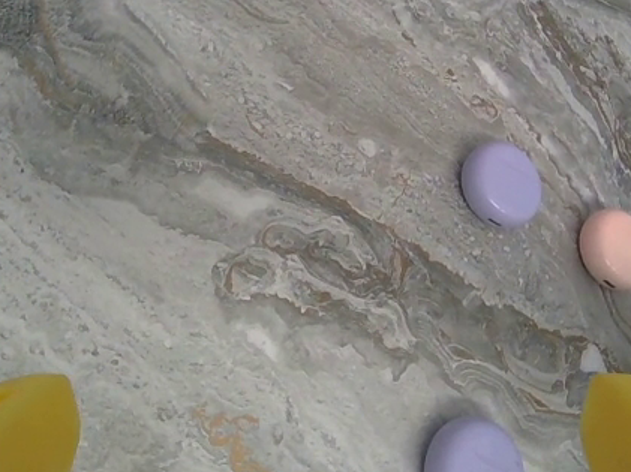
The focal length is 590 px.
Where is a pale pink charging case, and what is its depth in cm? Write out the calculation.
Pixel: (615, 241)
Edges: (616, 210), (616, 288)
Span in pixels = 288 - 210 = 78 px
True span ~ 4.6 cm
Distance = focal length * true span / span in pixels = 590 * 4.6 / 78 = 34.8 cm
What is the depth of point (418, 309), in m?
0.289
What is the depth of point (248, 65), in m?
0.289
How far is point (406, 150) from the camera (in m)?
0.317
